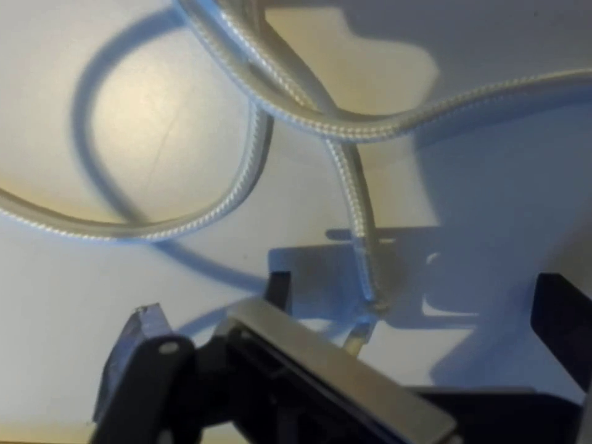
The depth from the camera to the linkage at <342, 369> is 9.0 centimetres.
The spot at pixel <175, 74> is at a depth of 14.2 centimetres.
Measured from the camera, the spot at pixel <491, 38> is 13.4 centimetres away.
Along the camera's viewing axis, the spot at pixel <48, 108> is 14.9 centimetres out.
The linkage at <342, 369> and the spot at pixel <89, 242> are 10.8 centimetres apart.
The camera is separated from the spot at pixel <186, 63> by 14.1 centimetres.
